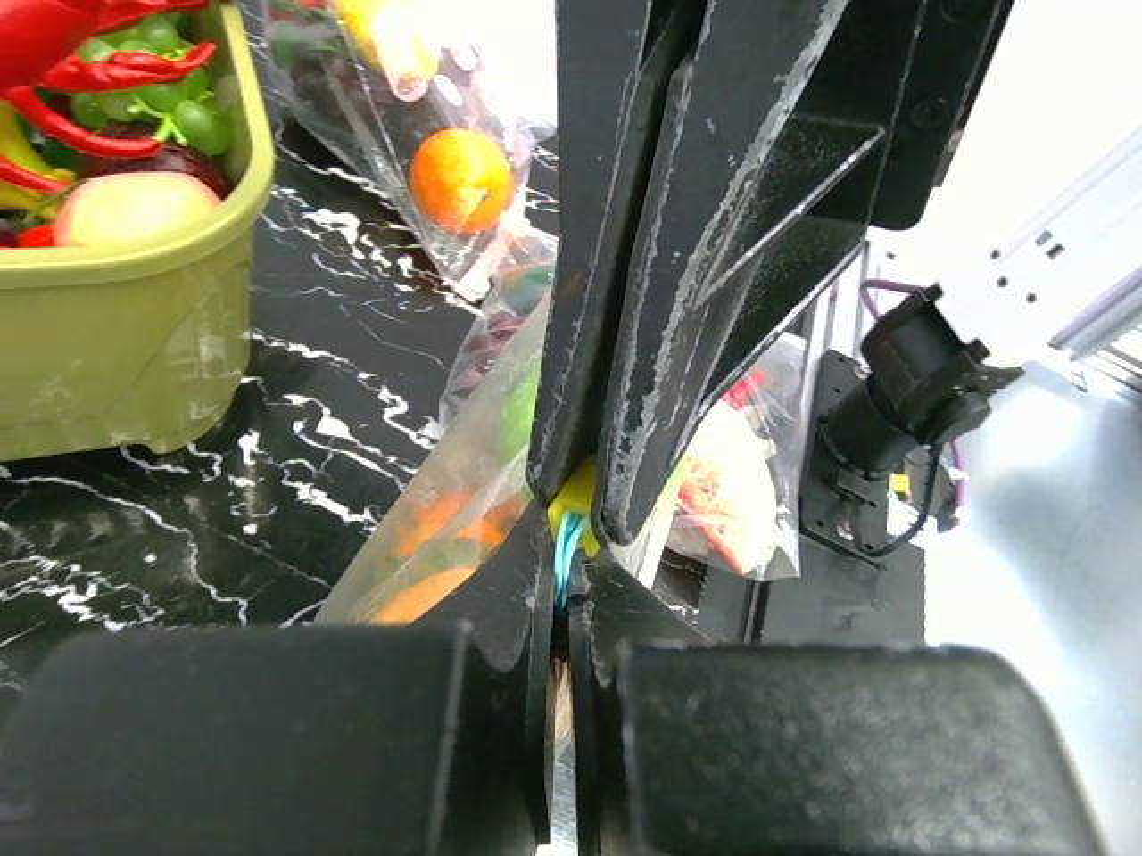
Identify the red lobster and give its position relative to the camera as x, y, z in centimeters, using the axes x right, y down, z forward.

(-23.5, -17.8, 30.5)

